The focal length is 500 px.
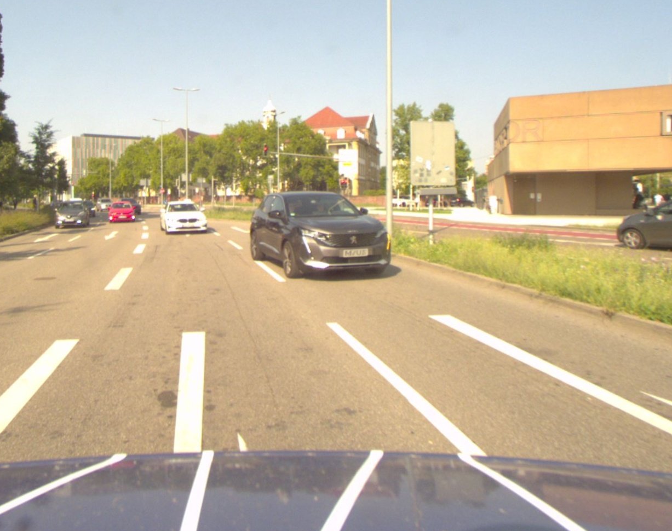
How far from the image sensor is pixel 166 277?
10119 mm

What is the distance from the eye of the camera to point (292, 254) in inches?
367

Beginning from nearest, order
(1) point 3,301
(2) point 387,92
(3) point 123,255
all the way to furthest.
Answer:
(1) point 3,301, (3) point 123,255, (2) point 387,92

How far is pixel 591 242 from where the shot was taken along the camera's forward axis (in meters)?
19.0

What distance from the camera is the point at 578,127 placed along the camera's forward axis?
33620 mm

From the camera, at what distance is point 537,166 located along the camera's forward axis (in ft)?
112

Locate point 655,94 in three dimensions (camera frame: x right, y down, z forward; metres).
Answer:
(17.20, -9.90, 32.70)

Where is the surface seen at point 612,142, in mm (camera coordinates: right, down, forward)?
(15289, -7379, 33413)

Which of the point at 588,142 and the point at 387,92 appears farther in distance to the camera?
the point at 588,142

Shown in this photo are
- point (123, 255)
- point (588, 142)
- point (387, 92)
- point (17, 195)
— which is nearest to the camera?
point (123, 255)

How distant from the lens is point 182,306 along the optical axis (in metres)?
7.43

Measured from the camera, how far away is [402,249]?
12681 mm

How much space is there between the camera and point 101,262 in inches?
487

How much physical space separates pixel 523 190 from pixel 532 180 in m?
0.80

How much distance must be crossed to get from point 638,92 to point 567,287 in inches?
1205

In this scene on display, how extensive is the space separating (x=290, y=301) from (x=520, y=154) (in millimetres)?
29778

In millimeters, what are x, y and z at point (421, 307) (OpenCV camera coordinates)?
(1060, 555, 7693)

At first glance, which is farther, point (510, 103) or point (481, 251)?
point (510, 103)

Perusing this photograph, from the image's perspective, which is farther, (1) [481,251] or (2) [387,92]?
(2) [387,92]

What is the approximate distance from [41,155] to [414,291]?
29.3 metres

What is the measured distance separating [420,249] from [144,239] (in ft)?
39.1

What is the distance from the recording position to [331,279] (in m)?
10.1

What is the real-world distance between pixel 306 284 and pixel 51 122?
28.1m
